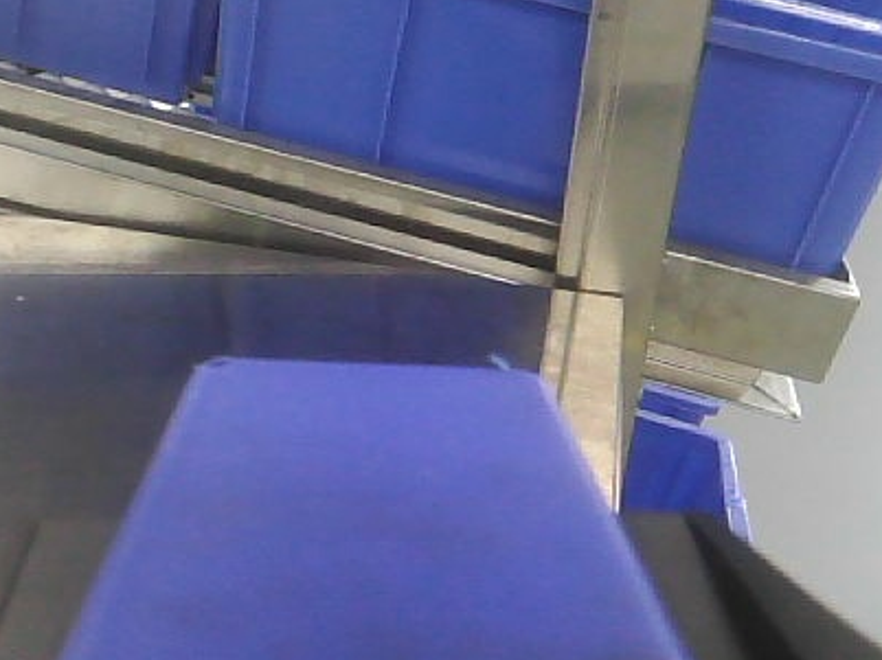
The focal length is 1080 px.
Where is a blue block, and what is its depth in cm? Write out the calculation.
Pixel: (374, 628)
Opposite edges: (86, 609), (659, 609)
Size in pixels = 659 - 86 = 573 px
True size ≈ 4.0 cm
Depth = focal length · true size / size in pixels = 1080 · 4.0 / 573 = 7.5 cm
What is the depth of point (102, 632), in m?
0.07
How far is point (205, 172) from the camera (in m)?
0.74
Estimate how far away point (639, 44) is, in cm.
60.0
